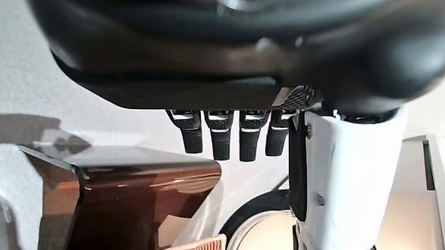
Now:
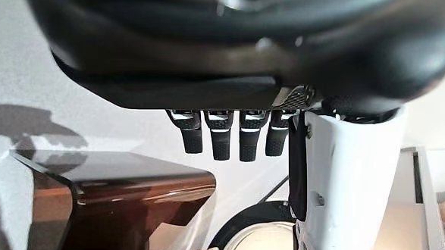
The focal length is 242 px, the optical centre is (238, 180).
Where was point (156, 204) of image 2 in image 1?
[162, 192]
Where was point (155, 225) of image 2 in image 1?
[163, 217]
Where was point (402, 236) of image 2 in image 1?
[414, 224]
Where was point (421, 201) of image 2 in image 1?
[432, 189]
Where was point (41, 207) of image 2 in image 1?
[51, 200]
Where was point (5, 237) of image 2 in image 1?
[17, 230]
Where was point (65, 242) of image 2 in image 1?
[74, 228]
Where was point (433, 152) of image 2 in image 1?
[444, 140]
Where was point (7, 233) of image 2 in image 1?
[19, 226]
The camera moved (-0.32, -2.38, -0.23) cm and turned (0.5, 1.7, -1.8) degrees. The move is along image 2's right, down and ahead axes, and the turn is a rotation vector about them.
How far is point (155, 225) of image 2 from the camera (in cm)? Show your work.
Match in image 1: (163, 217)
Lens distortion: small
Without the rotation = (163, 217) rotated by (-0.5, -1.7, 1.8) degrees = (154, 217)
Parallax in y = 217 − 225 = -8 px, too small to triangulate
Estimated depth ≈ 49.5 cm
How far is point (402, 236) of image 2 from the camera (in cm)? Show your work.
Match in image 1: (414, 224)
Lens distortion: small
Without the rotation = (414, 224) rotated by (-0.5, -1.7, 1.8) degrees = (402, 231)
Parallax in y = 231 − 236 = -5 px, too small to triangulate
Estimated depth ≈ 100.1 cm
